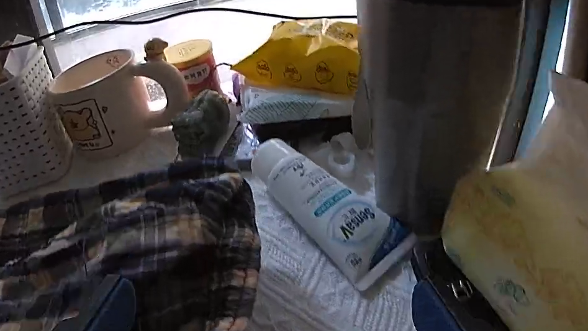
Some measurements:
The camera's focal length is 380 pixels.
is there a steel tumbler here
yes

Before the grasp: does the white tube at (328, 210) fit within a 9 cm grip aperture? Not visible? Then just say "absent".
yes

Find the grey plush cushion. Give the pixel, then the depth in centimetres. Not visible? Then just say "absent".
absent

Where in the image do you see a yellow tissue pack, and how far from the camera (in centimetres)? Not visible? Then just say "absent".
(564, 248), 13.1 cm

